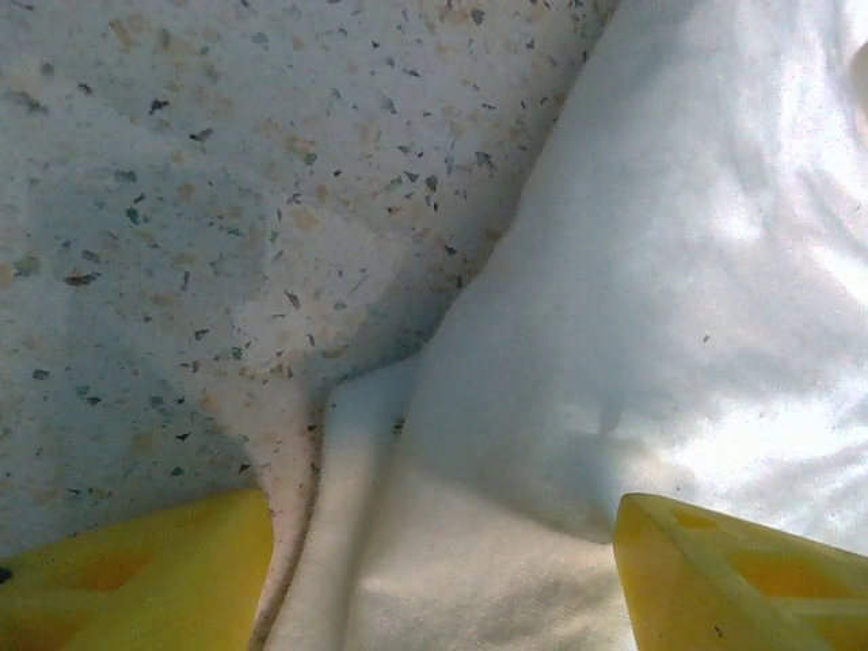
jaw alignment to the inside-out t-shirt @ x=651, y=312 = Right by 2.0in; up by 0.7in
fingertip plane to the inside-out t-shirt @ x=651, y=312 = 1.9in
